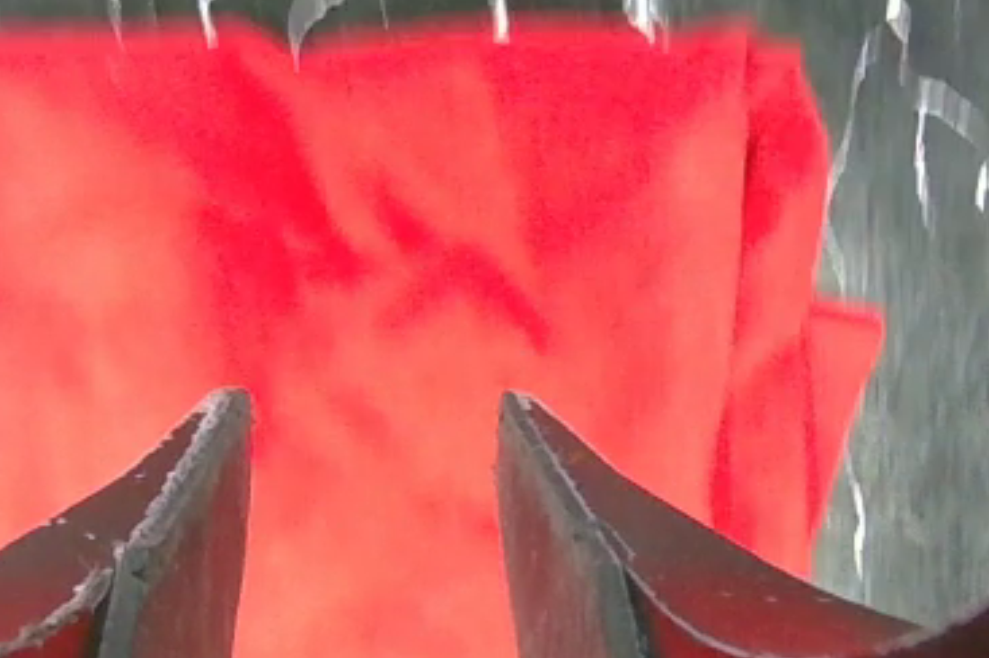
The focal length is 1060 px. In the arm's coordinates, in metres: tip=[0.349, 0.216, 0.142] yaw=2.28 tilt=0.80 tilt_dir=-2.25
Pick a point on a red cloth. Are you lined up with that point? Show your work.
Red cloth: at (90, 227)
Going straight down, the gripper lands at: (451, 328)
Offset right in the picture ≈ -0.092 m
Offset up in the picture ≈ 0.023 m
Picture right, in the arm's axes = (cos(yaw), sin(yaw)) = (cos(2.28), sin(2.28)) = (-0.651, 0.759)
Picture up, in the arm's axes = (-sin(yaw), cos(yaw)) = (-0.759, -0.651)
Move = offset right · picture right + offset up · picture up = -0.092 · (-0.651, 0.759) + 0.023 · (-0.759, -0.651) = (0.042, -0.085) m
Target = tip + move = (0.349, 0.216) + (0.042, -0.085) = (0.391, 0.131) m
Distance to move = √(0.042² + (-0.085)²) = 0.095 m
Lined up (within 0.02 m)? 0.095 ≥ 0.02, so no
